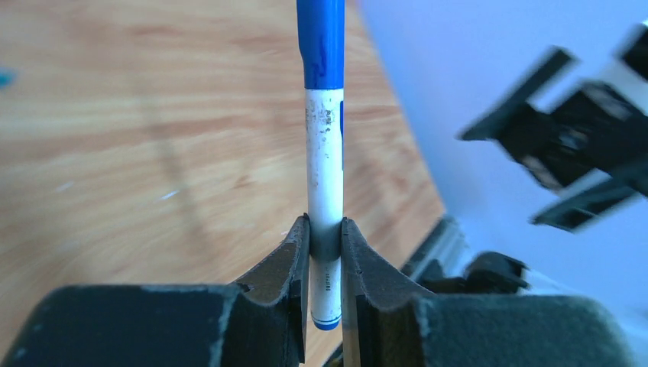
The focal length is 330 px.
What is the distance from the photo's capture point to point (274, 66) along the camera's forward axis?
1.434 feet

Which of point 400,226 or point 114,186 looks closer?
point 114,186

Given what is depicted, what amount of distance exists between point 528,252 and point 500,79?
1.242 ft

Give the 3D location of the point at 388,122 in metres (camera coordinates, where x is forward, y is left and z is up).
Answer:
(0.669, -0.119, 0.129)

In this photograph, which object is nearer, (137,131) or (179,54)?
(137,131)

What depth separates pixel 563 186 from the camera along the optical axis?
32.2 cm

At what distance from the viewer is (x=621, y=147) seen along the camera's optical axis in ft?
0.921

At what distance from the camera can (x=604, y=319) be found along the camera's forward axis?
0.109ft

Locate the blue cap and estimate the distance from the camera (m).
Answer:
(321, 39), 0.111 m

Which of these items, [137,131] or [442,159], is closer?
[137,131]

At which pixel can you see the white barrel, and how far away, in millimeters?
[325,160], 128 millimeters

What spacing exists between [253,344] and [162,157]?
271 mm

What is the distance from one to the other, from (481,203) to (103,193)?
0.725 meters

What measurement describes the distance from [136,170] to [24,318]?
11.5 cm

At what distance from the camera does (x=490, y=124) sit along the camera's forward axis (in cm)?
31.1

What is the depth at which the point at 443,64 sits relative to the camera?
728 mm

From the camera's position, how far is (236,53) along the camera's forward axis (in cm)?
38.8

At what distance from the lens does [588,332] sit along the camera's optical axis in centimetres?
3.2

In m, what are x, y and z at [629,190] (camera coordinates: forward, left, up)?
(0.267, -0.245, -0.003)
